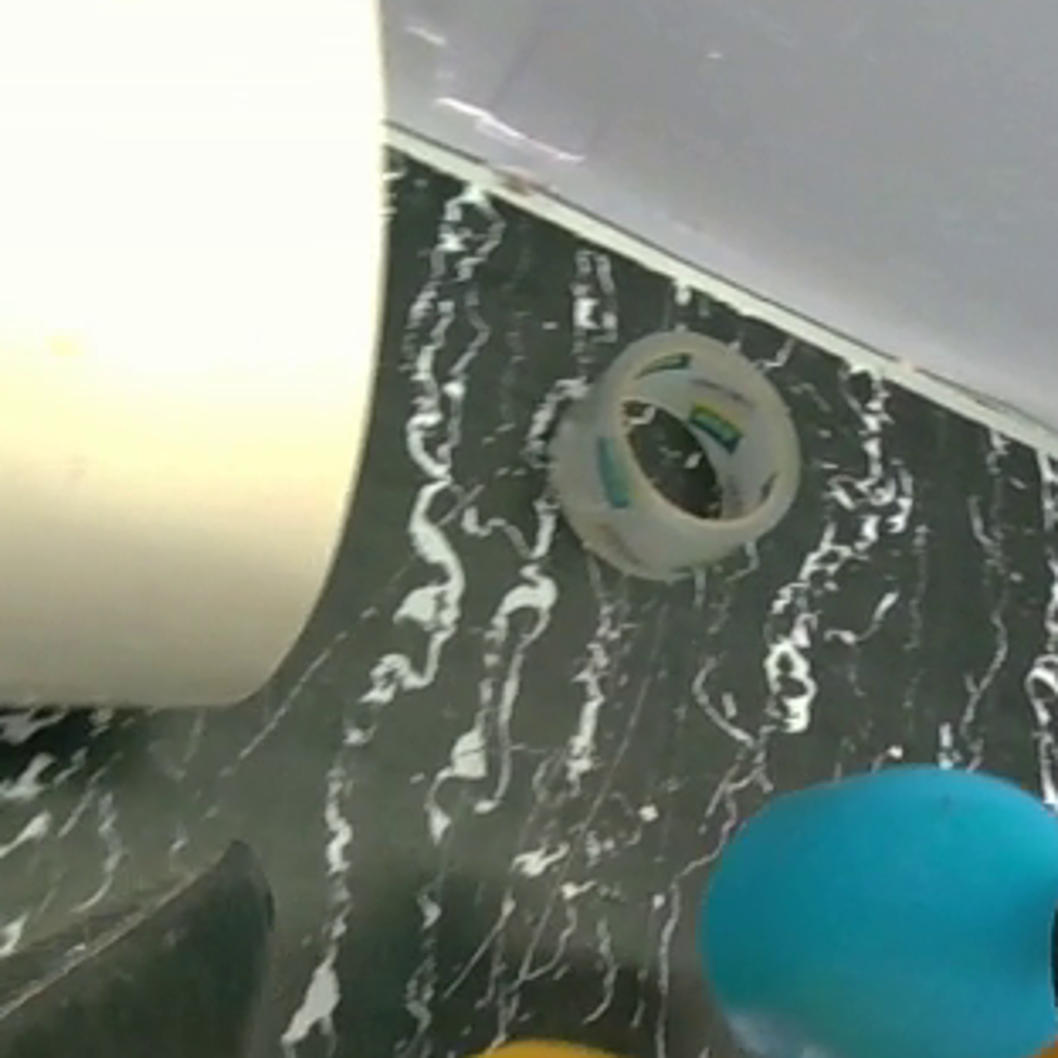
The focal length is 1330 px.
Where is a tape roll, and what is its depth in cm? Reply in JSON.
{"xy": [690, 378], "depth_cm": 57.4}
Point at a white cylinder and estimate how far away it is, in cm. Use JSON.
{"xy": [5, 435], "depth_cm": 24.9}
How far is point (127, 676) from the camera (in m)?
0.328
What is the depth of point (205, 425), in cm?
26.5
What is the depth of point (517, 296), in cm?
57.6
